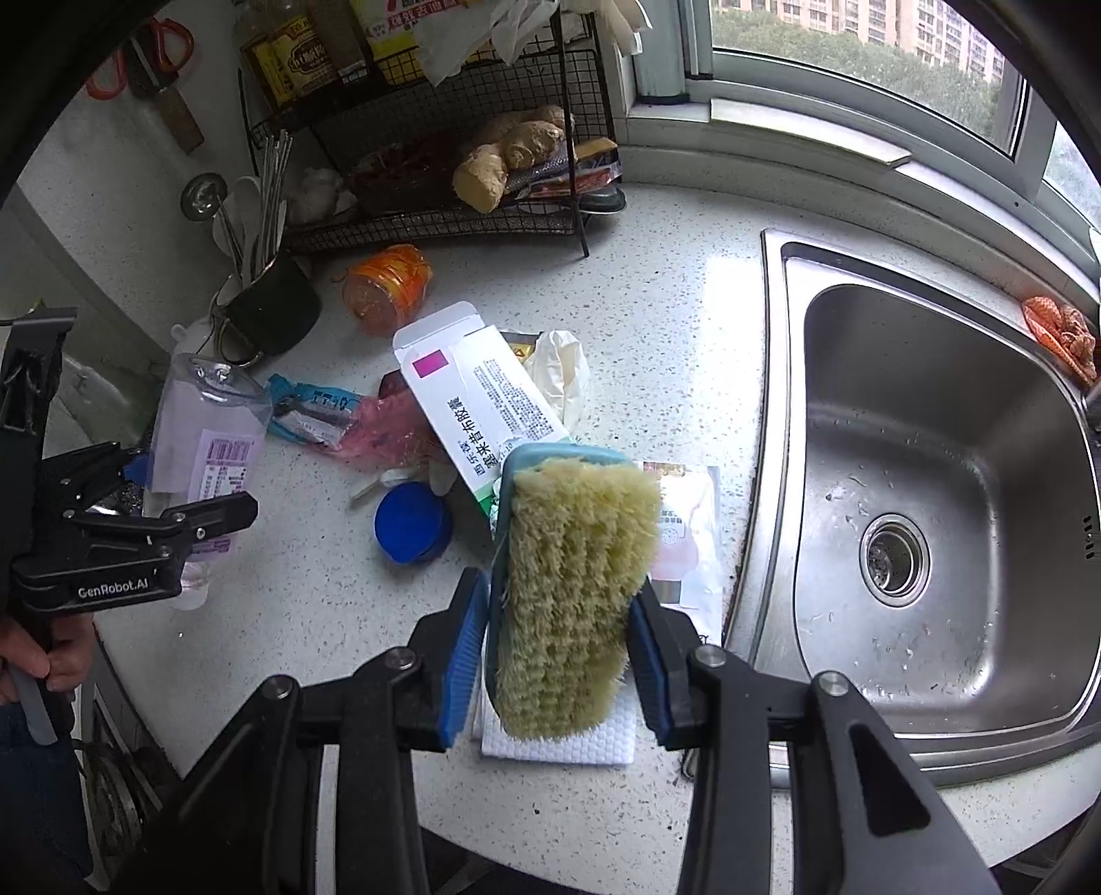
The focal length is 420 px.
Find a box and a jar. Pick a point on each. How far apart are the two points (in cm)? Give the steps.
Box: at (475, 407), depth ~ 20.1 cm
Jar: at (386, 286), depth ~ 26.8 cm
Offset in the image plane ~ 13.1 cm
Depth offset = 26.8 - 20.1 = 6.7 cm
Straight-line distance = sqrt(offset in the image plane**2 + depth offset**2) = sqrt(13.1**2 + 6.7**2) = 14.7 cm
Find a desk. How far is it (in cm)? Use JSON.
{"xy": [654, 233], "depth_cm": 31.2}
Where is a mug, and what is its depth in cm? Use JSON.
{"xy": [274, 310], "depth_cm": 30.7}
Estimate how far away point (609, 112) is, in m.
0.28
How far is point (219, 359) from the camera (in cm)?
31.1
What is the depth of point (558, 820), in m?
0.15
